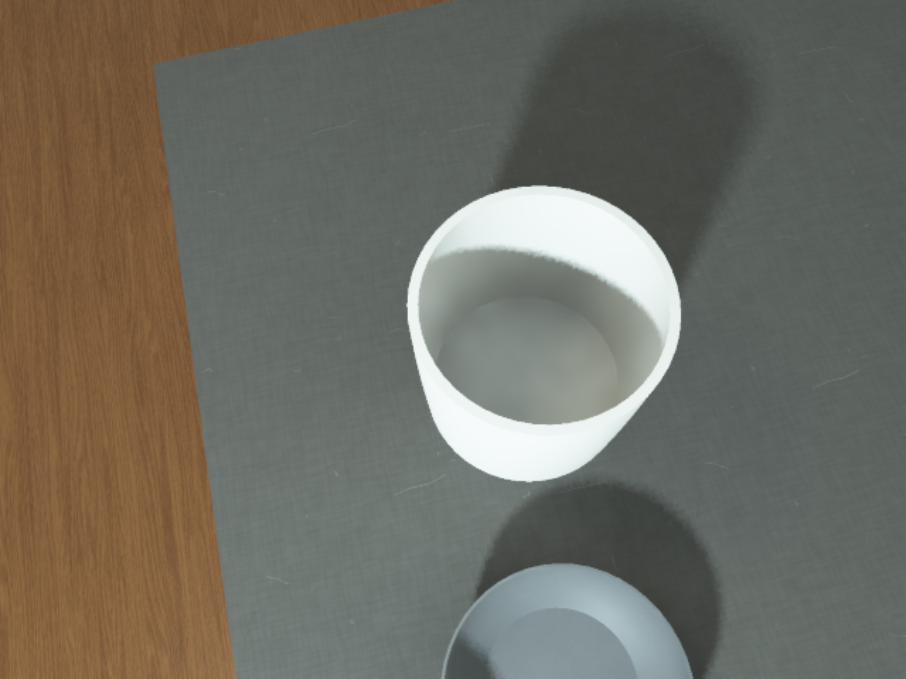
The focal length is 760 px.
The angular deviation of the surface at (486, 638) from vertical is 53 deg.
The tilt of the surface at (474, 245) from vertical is 1 deg.
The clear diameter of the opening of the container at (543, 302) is 4.0 inches.
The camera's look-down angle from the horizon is 69 deg.
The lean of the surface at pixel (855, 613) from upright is 90 deg.
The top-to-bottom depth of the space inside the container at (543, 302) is 3.9 inches.
